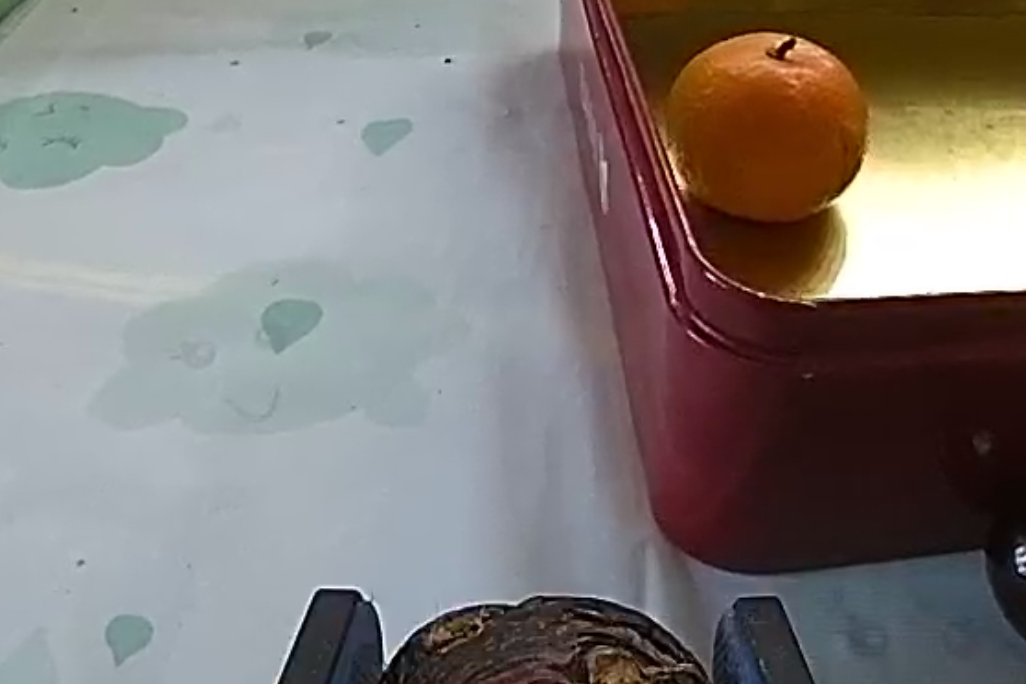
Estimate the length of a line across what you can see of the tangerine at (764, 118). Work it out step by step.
True span ≈ 3.9 cm
Edges: (764, 32), (764, 227)
Span in pixels = 227 - 32 = 195 px
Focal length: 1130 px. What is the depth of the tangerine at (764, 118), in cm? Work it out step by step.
Distance = focal length × true span / span in pixels = 1130 × 3.9 / 195 = 22.6 cm
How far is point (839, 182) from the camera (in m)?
0.222
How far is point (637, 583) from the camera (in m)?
0.166
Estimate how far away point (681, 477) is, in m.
0.164
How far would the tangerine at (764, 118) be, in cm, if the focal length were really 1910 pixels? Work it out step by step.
Distance = focal length × true span / span in pixels = 1910 × 3.9 / 195 = 38.2 cm
